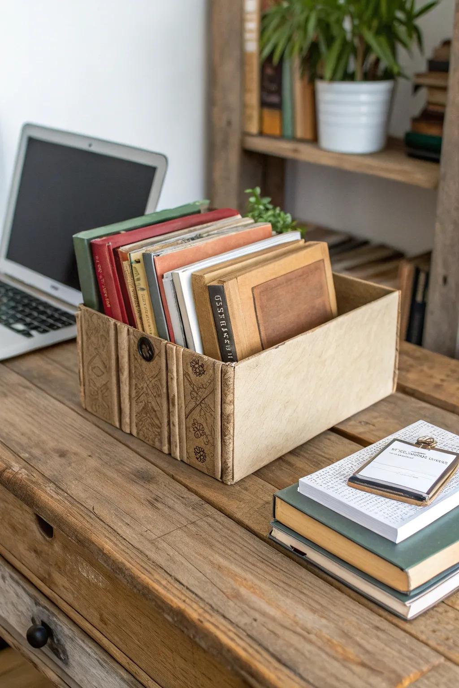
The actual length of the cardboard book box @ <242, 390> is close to 0.38m.
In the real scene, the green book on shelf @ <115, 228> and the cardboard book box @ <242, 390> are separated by 0.29m, point to point.
